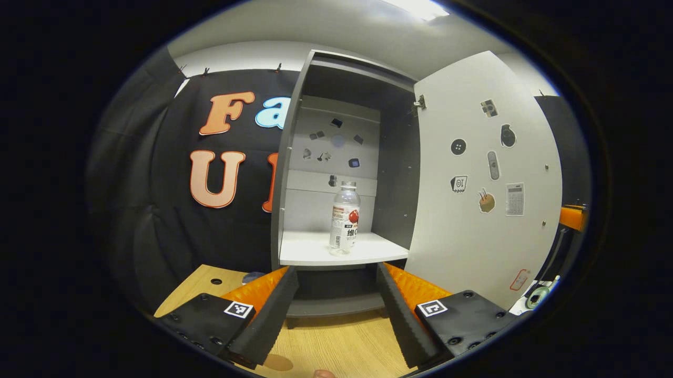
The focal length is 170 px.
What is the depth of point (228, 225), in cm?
72.1
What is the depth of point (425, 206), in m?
0.400
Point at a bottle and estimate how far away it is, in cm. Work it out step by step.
Position in the image: (347, 198)
Endpoints: (332, 217), (358, 219)
Size in pixels = √((358 − 332)² + (219 − 217)²) = 26 px
True size ≈ 6.2 cm
Depth = focal length × true size / size in pixels = 170 × 6.2 / 26 = 40.5 cm
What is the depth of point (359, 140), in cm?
67.6
